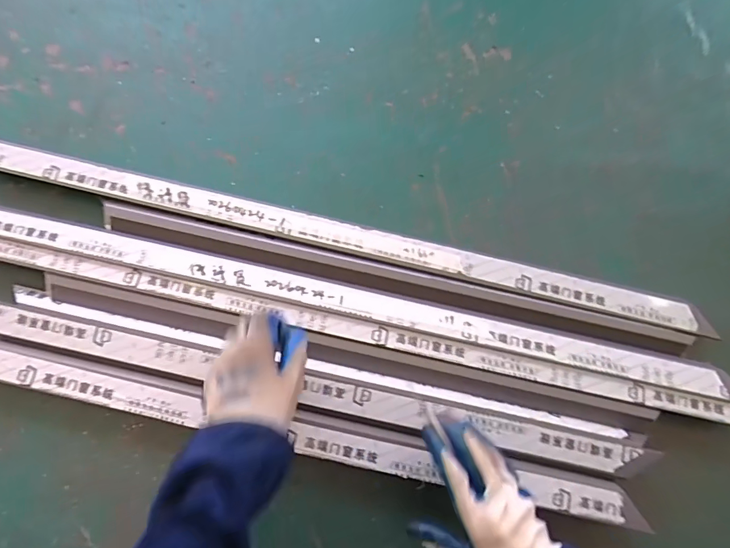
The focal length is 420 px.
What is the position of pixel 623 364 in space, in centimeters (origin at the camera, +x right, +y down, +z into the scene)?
(29.2, 10.3, 51.6)

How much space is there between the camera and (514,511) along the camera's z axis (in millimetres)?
393

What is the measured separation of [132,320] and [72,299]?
77mm

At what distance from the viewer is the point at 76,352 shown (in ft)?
1.439

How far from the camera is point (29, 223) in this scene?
462 millimetres

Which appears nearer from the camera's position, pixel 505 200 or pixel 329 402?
pixel 329 402

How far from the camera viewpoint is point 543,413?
1.640ft

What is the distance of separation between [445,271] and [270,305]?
0.689ft

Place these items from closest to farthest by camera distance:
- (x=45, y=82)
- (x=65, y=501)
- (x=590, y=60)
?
(x=65, y=501) → (x=45, y=82) → (x=590, y=60)

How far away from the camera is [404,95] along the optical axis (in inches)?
23.86

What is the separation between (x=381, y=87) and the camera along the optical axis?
1.970 ft

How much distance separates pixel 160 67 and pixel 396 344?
1.632 feet

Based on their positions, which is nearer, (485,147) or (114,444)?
(114,444)

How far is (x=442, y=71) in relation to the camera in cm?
61.7

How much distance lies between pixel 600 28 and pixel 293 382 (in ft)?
2.172

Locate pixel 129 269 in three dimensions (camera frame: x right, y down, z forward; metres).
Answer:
(-0.275, -0.005, 0.464)

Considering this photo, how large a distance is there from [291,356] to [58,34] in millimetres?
588

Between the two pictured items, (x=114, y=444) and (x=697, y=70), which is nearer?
(x=114, y=444)

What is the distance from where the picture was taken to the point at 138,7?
1.895ft

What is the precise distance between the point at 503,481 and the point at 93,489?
0.433 metres

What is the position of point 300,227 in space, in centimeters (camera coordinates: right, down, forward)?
(-7.9, -5.7, 50.3)

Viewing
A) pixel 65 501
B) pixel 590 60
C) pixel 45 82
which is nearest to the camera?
pixel 65 501

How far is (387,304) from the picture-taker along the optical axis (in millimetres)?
498
